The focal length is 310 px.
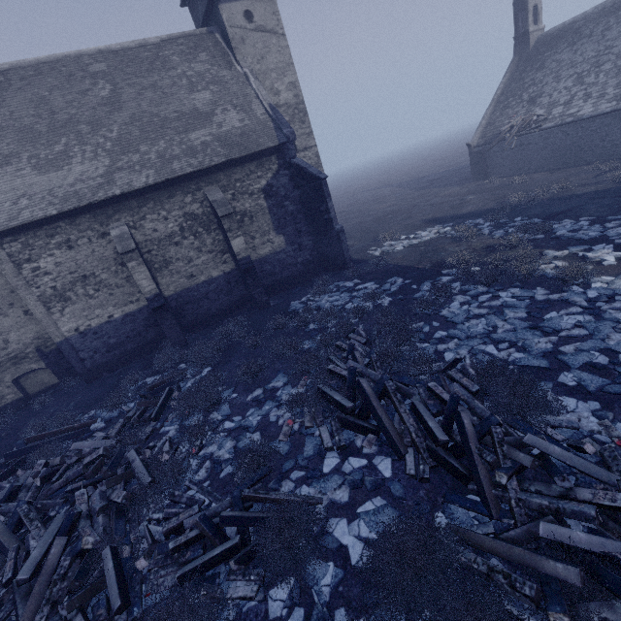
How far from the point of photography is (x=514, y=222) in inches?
594

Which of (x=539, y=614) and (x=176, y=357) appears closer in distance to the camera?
(x=539, y=614)

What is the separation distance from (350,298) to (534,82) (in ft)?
82.6

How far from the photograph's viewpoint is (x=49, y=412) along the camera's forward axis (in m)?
12.7

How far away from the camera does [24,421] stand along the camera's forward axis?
1271cm

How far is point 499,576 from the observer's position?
11.7 ft

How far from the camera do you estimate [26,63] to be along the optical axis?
44.3 ft

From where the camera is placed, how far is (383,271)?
14.9 m

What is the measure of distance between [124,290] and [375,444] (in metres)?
12.9

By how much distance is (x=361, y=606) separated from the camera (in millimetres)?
4012

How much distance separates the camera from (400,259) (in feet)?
51.4

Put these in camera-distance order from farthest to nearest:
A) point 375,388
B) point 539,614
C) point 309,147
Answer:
1. point 309,147
2. point 375,388
3. point 539,614

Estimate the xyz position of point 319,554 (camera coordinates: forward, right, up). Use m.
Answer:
(4.78, 0.14, -3.75)

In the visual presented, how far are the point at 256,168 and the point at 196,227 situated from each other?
4069 millimetres

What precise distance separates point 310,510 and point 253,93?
699 inches

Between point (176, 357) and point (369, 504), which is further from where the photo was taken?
point (176, 357)

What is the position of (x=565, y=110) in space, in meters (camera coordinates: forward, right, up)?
(20.91, 17.15, 13.49)

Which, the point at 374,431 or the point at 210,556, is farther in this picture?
the point at 374,431

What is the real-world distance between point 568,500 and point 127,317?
15.7 meters

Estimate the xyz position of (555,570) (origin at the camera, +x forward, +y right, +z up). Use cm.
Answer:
(343, 271, -287)

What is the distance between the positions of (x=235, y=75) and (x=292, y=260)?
31.4 ft

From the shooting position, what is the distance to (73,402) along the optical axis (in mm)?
12891

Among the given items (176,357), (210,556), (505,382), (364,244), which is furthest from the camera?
(364,244)
